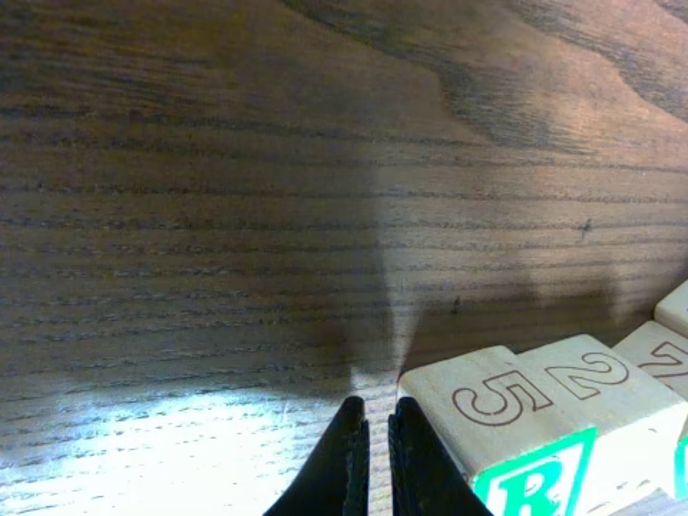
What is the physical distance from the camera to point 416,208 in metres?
0.09

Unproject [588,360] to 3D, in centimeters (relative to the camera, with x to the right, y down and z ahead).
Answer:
(6.1, 2.5, 11.1)

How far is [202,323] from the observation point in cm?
8.3

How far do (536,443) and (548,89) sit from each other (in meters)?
0.07

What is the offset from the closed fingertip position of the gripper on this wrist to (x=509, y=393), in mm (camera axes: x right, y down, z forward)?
(30, -5, 3)

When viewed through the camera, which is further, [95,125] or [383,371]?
[383,371]

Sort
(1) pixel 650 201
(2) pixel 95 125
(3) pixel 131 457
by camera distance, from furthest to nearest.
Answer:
(1) pixel 650 201, (3) pixel 131 457, (2) pixel 95 125

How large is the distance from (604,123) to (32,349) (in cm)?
11.7

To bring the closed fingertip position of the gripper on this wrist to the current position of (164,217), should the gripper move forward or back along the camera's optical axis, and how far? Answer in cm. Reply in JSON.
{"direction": "back", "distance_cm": 2.1}

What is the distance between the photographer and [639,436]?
9.6cm

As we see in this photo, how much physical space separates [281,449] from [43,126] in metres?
0.07

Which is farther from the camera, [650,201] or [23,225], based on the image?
[650,201]

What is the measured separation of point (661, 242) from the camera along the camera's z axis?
0.12 metres

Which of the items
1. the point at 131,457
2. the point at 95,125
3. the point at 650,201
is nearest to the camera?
the point at 95,125

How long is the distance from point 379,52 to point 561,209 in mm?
57

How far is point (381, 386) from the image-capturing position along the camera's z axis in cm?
10.5

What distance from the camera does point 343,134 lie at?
7.9 centimetres

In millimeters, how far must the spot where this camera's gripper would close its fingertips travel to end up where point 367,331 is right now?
19

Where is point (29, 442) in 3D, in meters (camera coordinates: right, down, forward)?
(-0.052, 0.031, 0.081)

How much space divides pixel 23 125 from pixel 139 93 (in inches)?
0.59

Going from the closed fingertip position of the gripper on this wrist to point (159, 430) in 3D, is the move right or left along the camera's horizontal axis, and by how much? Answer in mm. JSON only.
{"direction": "left", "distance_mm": 40}

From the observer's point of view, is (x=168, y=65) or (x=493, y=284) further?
(x=493, y=284)

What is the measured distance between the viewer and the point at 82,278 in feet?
0.24

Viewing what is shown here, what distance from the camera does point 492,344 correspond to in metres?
0.11

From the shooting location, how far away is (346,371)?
3.93 inches

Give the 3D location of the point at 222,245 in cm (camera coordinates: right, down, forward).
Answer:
(-2.0, -0.2, 7.9)

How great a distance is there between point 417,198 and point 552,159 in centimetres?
3.3
